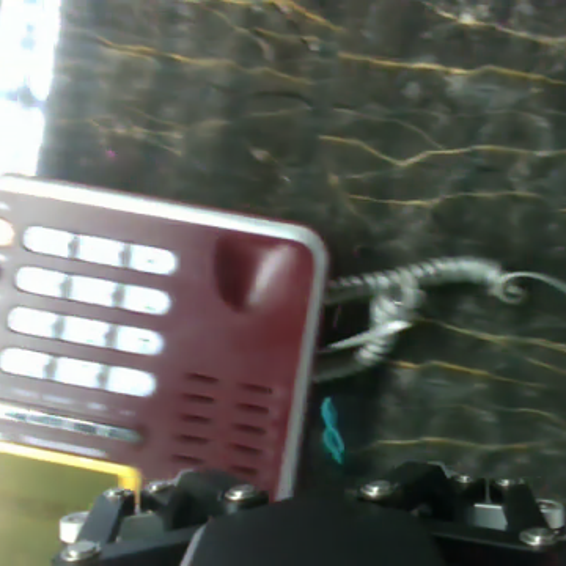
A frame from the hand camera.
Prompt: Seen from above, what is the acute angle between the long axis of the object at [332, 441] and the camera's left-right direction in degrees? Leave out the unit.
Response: 76

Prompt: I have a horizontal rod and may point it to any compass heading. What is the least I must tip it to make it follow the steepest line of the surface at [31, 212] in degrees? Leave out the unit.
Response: 7

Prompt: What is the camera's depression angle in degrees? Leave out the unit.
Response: 82

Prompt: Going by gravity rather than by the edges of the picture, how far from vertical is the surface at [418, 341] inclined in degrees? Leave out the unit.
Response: 90

